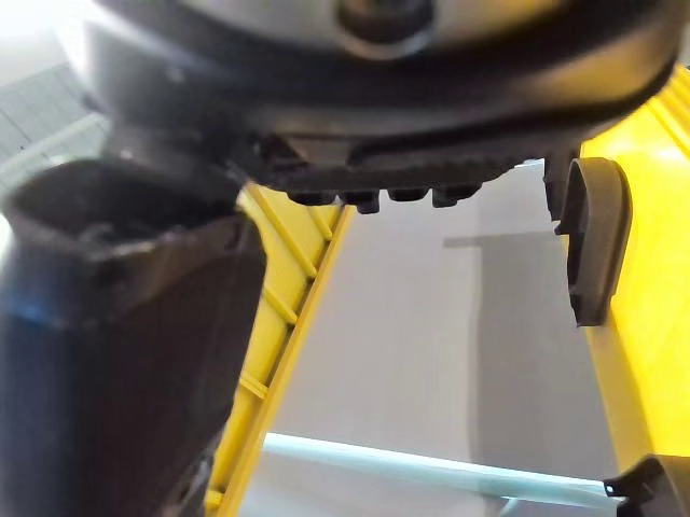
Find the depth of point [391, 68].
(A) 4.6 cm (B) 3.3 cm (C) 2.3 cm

A

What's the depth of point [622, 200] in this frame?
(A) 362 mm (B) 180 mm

A

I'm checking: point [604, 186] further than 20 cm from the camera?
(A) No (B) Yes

B

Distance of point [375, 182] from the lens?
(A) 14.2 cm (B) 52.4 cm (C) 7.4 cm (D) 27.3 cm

C

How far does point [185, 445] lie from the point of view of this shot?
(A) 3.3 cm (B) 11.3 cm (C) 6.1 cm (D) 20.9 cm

C

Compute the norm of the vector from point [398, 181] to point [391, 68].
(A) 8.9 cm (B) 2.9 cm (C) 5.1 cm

B

